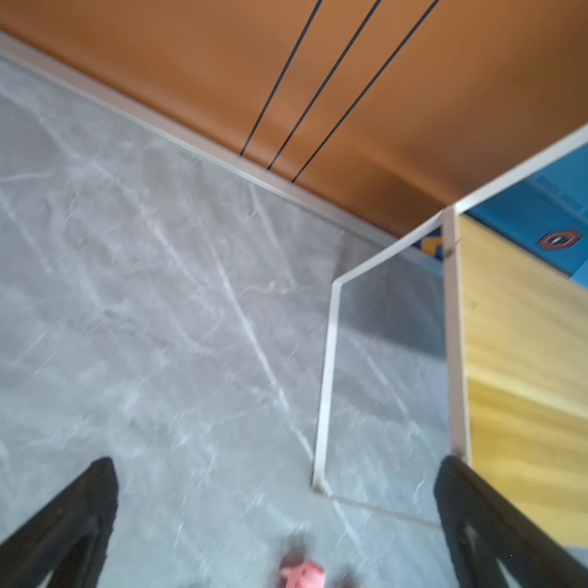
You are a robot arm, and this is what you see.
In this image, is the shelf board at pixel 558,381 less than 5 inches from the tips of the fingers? no
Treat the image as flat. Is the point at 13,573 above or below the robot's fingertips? below
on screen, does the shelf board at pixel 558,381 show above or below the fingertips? above
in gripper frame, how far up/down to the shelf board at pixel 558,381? 3.3 inches down
